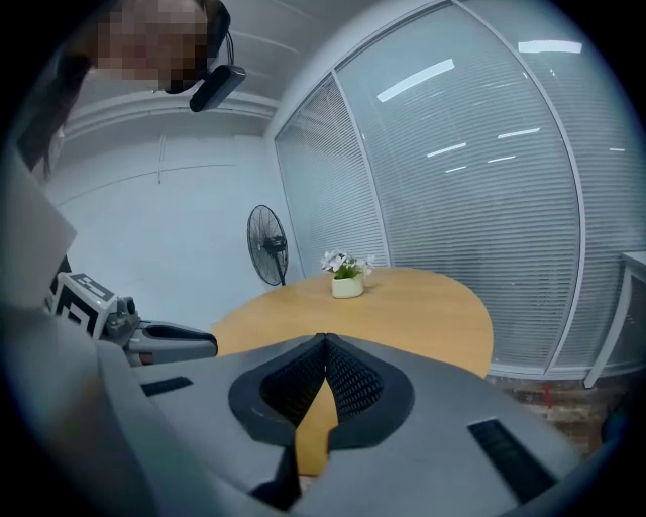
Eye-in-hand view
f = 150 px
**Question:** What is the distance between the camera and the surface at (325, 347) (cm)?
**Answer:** It's 10 cm away.

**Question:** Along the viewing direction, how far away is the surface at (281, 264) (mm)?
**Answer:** The depth is 1505 mm.

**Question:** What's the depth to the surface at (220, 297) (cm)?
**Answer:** About 141 cm from the camera.

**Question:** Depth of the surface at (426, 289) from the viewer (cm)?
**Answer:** It's roughly 47 cm from the lens.

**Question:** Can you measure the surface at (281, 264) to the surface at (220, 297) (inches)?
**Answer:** 30 in or so.

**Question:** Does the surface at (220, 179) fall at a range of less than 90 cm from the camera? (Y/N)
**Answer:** N

